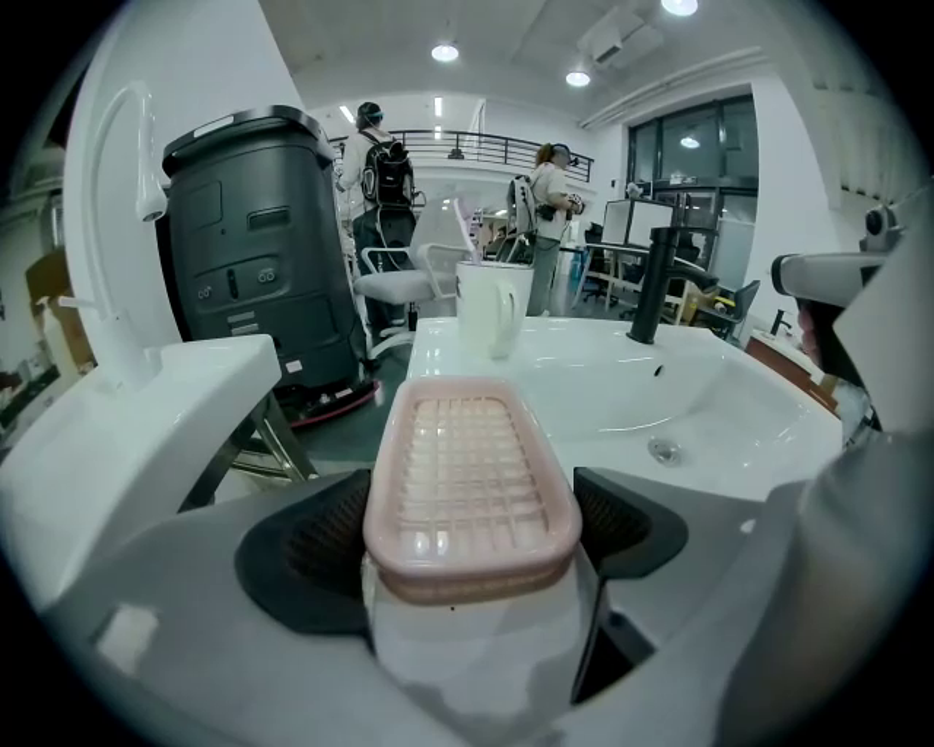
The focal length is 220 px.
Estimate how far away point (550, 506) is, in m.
0.086
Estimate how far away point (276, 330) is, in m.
0.546
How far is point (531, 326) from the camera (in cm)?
30.6
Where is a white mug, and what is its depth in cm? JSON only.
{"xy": [488, 304], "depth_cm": 19.2}
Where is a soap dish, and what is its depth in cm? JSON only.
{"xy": [467, 467], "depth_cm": 10.5}
